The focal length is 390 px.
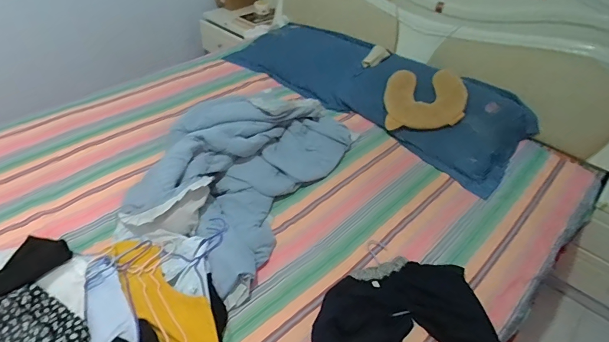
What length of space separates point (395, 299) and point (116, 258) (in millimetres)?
738

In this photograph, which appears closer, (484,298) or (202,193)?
(202,193)

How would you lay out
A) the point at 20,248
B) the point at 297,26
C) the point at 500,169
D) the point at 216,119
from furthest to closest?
1. the point at 297,26
2. the point at 500,169
3. the point at 216,119
4. the point at 20,248

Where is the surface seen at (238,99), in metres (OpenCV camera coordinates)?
(-0.228, -0.246, 1.333)

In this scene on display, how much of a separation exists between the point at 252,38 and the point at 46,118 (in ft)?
4.043

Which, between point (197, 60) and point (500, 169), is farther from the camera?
point (197, 60)

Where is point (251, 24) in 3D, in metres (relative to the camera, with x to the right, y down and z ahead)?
(-0.346, -0.961, 2.548)

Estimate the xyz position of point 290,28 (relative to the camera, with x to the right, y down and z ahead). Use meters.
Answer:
(-0.079, -0.777, 2.122)

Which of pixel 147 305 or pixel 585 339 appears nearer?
pixel 147 305

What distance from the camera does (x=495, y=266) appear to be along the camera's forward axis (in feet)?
4.319

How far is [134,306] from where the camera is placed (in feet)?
3.023

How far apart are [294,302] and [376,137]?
0.884 m

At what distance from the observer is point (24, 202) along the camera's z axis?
3.979 feet

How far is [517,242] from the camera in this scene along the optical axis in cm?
136.1

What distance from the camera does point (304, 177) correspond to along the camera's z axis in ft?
4.399

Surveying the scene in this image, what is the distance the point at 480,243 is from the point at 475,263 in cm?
7.2

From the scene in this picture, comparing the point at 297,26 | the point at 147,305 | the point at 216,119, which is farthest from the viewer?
the point at 297,26

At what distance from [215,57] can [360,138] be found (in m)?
1.037

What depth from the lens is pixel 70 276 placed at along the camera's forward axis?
95.7 centimetres

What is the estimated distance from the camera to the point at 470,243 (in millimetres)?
1339

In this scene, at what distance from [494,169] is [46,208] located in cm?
153.1

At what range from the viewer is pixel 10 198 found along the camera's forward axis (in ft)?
4.080

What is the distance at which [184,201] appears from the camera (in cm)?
105.5
